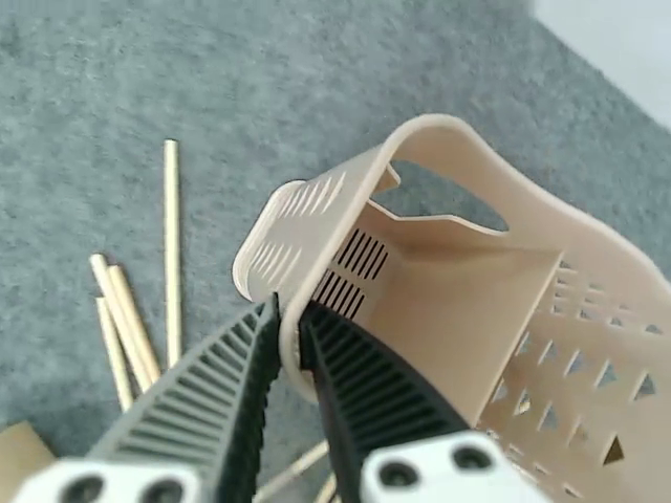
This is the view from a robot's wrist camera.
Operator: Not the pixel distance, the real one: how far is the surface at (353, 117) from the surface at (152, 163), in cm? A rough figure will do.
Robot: Straight line: 11 centimeters.
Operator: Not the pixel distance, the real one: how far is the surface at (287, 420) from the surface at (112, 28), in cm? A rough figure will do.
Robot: Straight line: 22 centimeters.
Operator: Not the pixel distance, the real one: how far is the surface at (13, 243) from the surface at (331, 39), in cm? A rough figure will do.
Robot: Straight line: 19 centimeters.
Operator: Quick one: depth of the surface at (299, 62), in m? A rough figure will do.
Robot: It's 0.26 meters away.
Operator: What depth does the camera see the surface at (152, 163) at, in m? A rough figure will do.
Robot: I'd say 0.24 meters.
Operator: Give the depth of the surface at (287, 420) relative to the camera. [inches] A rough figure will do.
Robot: The depth is 10 inches.
